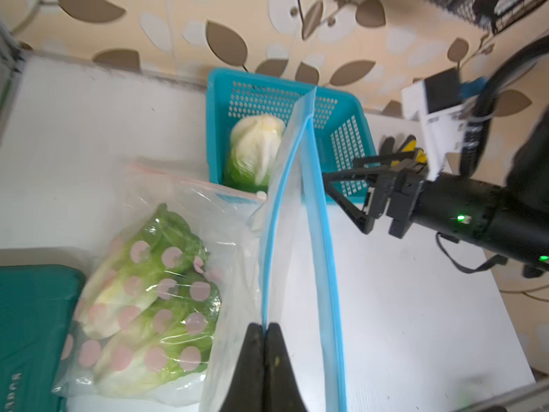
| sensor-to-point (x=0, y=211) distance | 336 millimeters |
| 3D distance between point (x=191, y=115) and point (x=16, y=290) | 399 millimeters |
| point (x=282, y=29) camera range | 490 millimeters |
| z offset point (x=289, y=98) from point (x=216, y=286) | 200 millimeters |
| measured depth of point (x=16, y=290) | 278 millimeters |
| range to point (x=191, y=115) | 509 millimeters |
